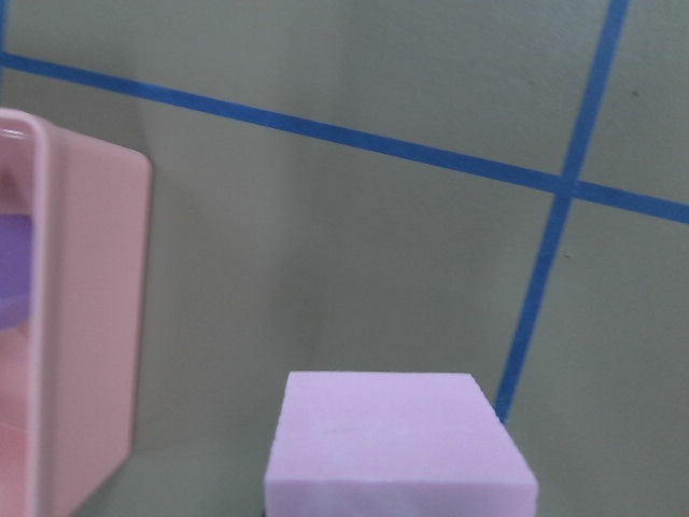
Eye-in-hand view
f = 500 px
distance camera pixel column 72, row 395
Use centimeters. 27.7 centimeters.
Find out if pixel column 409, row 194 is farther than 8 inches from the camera Yes.
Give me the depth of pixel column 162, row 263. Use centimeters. 34.1 centimeters.
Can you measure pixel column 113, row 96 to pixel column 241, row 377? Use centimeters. 21.0 centimeters.
